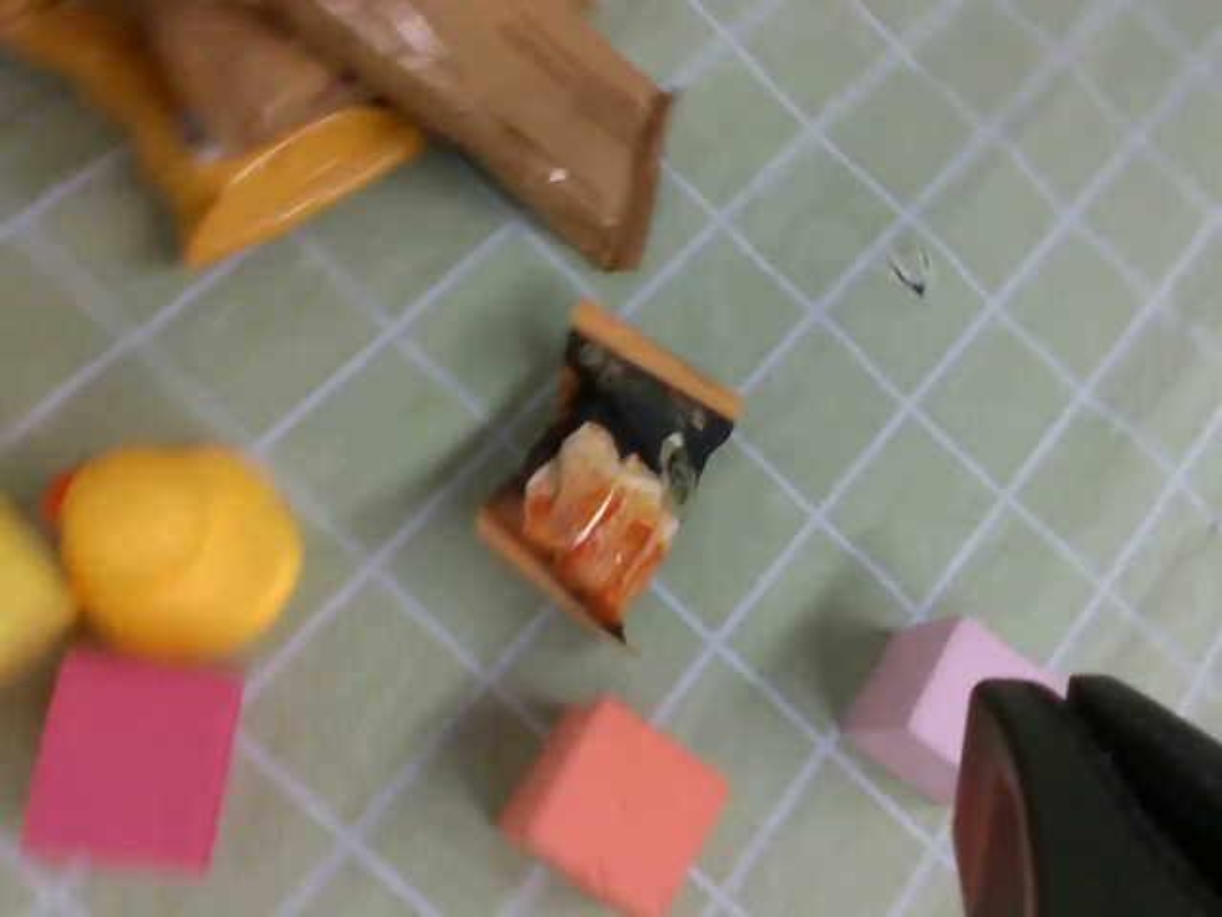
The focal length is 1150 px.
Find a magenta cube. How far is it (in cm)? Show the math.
Location: (132, 755)
Edge pixels: (114, 867), (150, 662)
Size in the image = √((150 − 114)² + (867 − 662)²) = 208 px
Physical size ≈ 4.1 cm
Depth = focal length × physical size / size in the image = 1150 × 4.1 / 208 = 22.7 cm
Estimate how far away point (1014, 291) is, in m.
0.392
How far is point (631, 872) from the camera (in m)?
0.259
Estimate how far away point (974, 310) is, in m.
0.384
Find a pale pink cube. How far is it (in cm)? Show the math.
Location: (917, 698)
Edge pixels: (895, 776), (993, 635)
Size in the image = √((993 − 895)² + (776 − 635)²) = 172 px
Physical size ≈ 4.9 cm
Depth = focal length × physical size / size in the image = 1150 × 4.9 / 172 = 32.8 cm
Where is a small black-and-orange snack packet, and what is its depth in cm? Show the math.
Location: (615, 484)
Edge pixels: (546, 592), (664, 350)
Size in the image = √((664 − 546)² + (592 − 350)²) = 269 px
Physical size ≈ 7.4 cm
Depth = focal length × physical size / size in the image = 1150 × 7.4 / 269 = 31.6 cm
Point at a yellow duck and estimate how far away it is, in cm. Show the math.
Location: (178, 551)
Edge pixels: (60, 552), (300, 552)
Size in the image = 300 − 60 = 240 px
Physical size ≈ 5.2 cm
Depth = focal length × physical size / size in the image = 1150 × 5.2 / 240 = 24.9 cm
